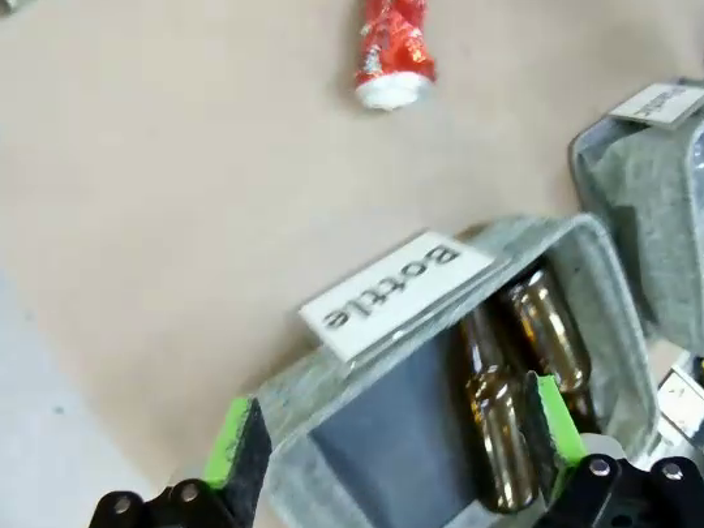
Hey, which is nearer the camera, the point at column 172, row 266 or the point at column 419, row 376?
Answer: point at column 172, row 266
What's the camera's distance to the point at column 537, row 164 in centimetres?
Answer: 38.0
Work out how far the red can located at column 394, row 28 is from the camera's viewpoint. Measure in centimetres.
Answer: 29.3
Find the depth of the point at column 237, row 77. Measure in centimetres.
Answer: 29.8
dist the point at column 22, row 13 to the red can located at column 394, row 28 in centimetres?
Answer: 26.8
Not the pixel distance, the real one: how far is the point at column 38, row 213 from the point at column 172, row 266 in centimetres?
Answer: 9.9
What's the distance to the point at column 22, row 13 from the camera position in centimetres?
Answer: 24.2
